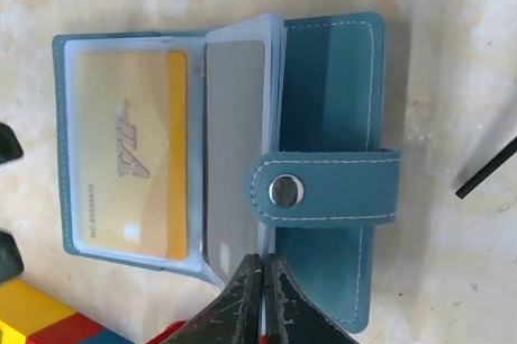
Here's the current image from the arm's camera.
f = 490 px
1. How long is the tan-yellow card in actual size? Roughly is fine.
0.09 m
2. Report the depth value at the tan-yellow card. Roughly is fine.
0.20 m
